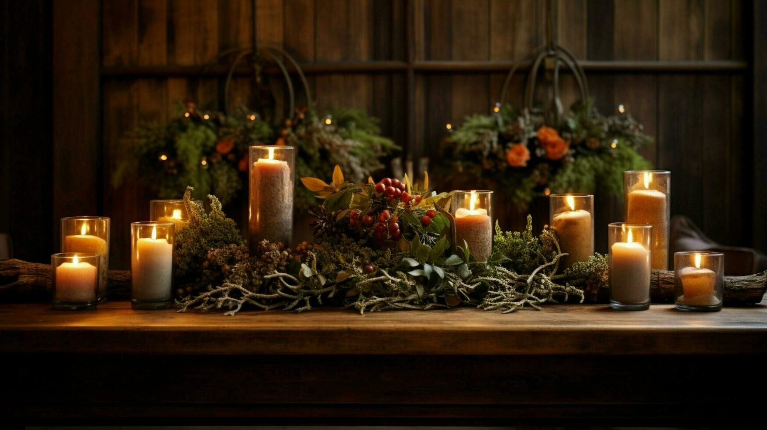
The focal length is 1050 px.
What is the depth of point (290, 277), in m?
1.926
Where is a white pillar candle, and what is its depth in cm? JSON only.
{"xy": [152, 269], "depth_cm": 190.7}
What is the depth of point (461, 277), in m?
1.954
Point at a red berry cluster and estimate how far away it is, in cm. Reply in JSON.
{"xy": [395, 191], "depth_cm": 198.5}
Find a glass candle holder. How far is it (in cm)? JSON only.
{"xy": [271, 194], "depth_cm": 200.1}
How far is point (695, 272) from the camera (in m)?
1.886
